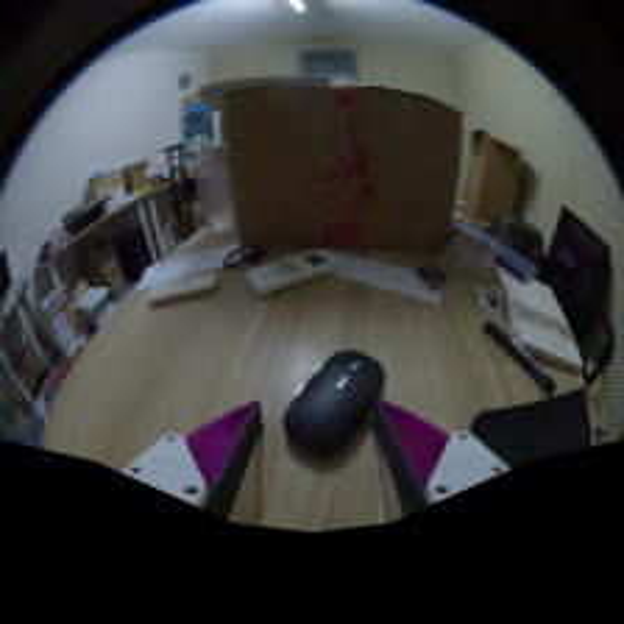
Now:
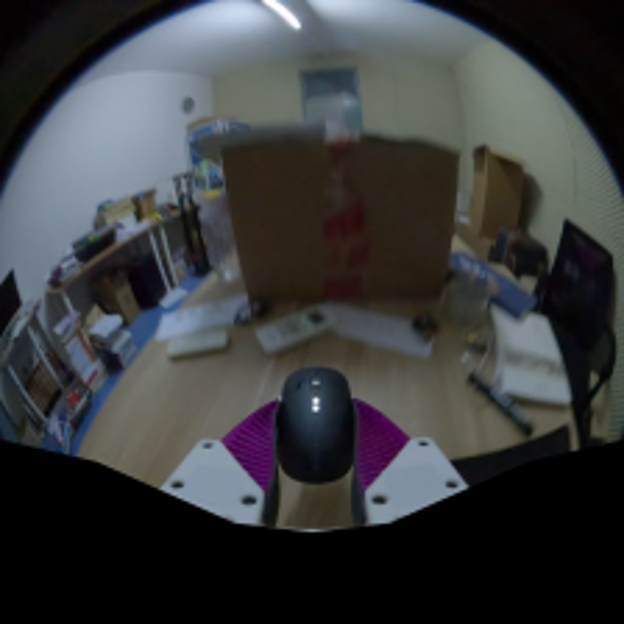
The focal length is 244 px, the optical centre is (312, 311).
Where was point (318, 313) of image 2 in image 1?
[317, 256]
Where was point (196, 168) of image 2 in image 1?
[188, 142]
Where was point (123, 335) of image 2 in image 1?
[109, 307]
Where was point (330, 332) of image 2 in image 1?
[330, 273]
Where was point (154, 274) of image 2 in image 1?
[142, 245]
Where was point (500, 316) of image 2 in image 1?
[506, 276]
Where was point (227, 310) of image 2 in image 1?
[216, 256]
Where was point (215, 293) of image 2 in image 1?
[204, 244]
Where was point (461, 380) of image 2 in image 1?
[476, 329]
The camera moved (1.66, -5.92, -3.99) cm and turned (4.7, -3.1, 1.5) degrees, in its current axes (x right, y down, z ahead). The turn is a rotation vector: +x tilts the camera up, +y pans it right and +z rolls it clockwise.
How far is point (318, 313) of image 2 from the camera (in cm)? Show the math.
Same point in image 1: (317, 256)
Lens distortion: small
Without the rotation = (317, 256) rotated by (-4.7, 3.1, -1.5) degrees = (329, 276)
Disparity in y = 276 - 313 = -37 px
Pixels from centre = 276 - 311 = -35 px
Depth = (focal length · move down - pixels from centre · move ahead) / disparity = (244 · (-5.92) - (-35) · (-3.99)) / (-37) = (-1444.48 - 139.65) / (-37) = -1584.13 / (-37) = 42.8 cm
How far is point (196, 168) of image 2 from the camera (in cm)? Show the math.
Same point in image 1: (188, 142)
Lens distortion: too large to triangulate
Estimated depth ≈ 263.0 cm
